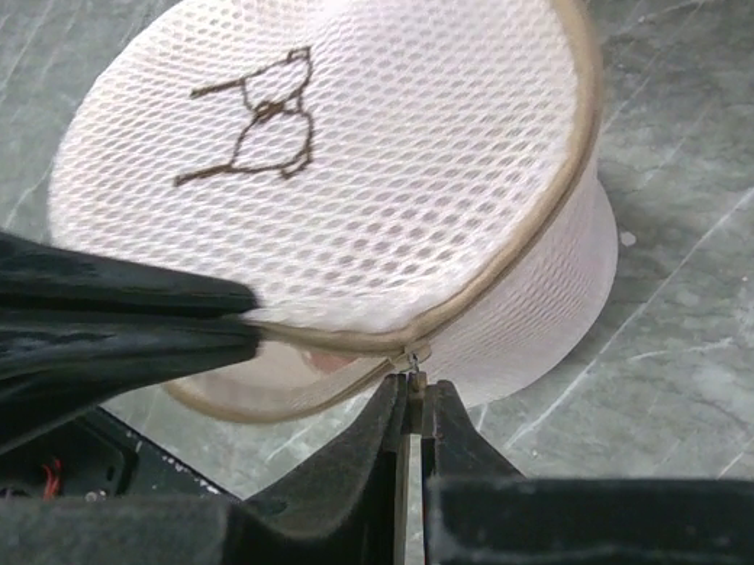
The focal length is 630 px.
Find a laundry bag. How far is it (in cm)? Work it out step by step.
Pixel: (329, 141)
Edge pixels: (48, 214), (594, 167)
Size in the image = sqrt((594 - 48)^2 + (214 - 167)^2) = 548 px
Actual size: about 13.8 cm
Depth = focal length * actual size / size in the image = 630 * 13.8 / 548 = 15.9 cm
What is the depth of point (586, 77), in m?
0.153
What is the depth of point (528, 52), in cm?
16.1
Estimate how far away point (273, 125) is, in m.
0.167
